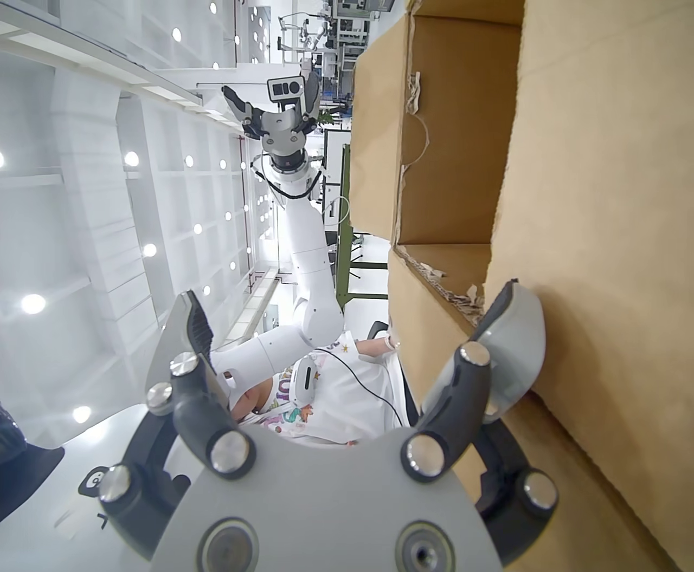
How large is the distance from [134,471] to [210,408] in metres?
0.023

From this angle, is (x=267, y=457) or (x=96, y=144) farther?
(x=96, y=144)

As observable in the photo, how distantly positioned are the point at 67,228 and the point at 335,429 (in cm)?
471.1

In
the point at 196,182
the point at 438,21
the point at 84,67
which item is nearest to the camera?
the point at 438,21

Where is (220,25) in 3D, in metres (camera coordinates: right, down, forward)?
(-2.535, -5.342, 5.207)

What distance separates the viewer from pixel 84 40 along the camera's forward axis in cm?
278.6

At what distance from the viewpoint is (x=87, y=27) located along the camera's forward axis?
2921 millimetres

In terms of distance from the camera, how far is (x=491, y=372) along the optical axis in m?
0.075

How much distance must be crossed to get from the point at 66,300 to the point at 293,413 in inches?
176.29

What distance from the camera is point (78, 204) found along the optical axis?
3.449 m

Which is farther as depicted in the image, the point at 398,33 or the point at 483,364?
the point at 398,33

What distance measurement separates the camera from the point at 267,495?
0.164 ft

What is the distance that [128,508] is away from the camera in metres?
0.053

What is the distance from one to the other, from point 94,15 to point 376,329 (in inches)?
212.03

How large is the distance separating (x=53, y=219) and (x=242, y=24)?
18.195 feet

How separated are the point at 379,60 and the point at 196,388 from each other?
353 mm

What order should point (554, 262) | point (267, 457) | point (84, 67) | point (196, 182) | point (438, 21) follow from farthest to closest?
point (196, 182) > point (84, 67) > point (438, 21) > point (554, 262) > point (267, 457)

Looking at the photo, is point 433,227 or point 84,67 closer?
point 433,227

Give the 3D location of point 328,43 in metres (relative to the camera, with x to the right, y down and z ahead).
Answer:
(-0.181, -4.465, 4.813)

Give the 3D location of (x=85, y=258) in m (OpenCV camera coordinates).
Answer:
(-3.712, -0.211, 3.611)

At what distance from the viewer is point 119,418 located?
1.105 feet

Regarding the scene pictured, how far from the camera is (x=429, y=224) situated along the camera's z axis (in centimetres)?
29.4

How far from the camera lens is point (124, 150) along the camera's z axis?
13.869ft
